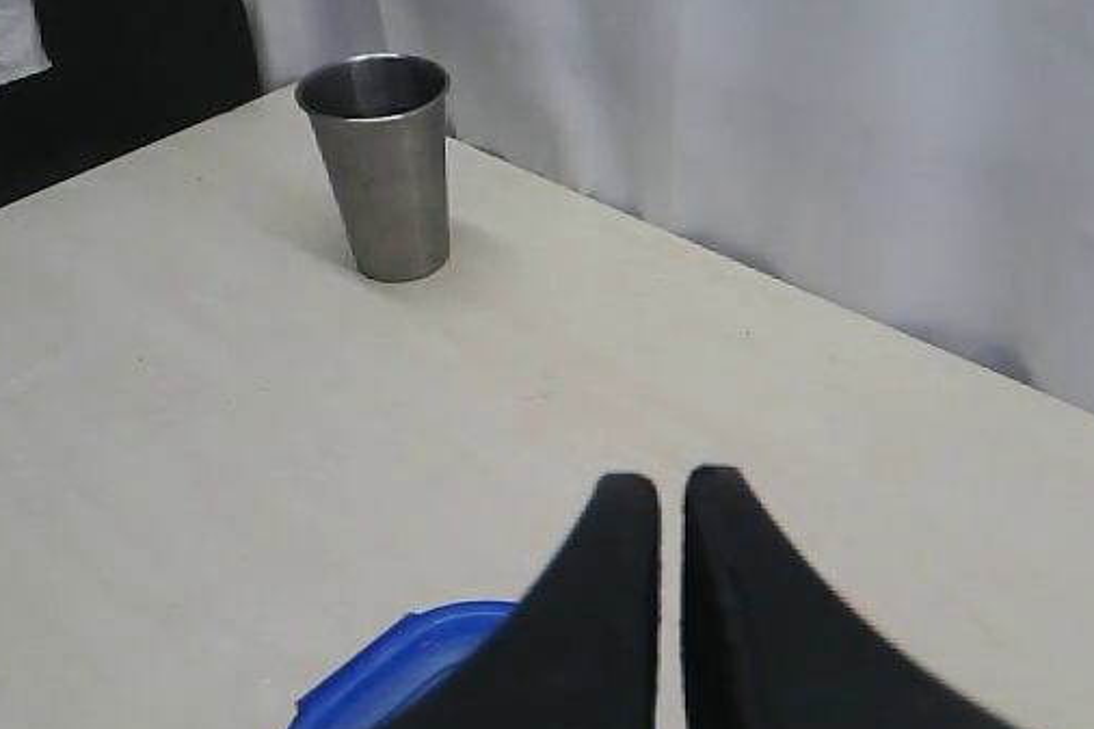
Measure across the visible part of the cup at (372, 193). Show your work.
Physical span ≈ 14.2 cm
Endpoints: (372, 55), (372, 280)
Span in the image = 280 - 55 = 225 px
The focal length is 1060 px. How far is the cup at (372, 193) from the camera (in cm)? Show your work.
Depth = focal length · physical span / span in the image = 1060 · 14.2 / 225 = 66.9 cm
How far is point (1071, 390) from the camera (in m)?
0.606
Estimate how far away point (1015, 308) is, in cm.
60.3
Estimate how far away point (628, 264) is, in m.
0.706
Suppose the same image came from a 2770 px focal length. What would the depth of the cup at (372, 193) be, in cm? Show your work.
Depth = focal length · physical span / span in the image = 2770 · 14.2 / 225 = 174.8 cm
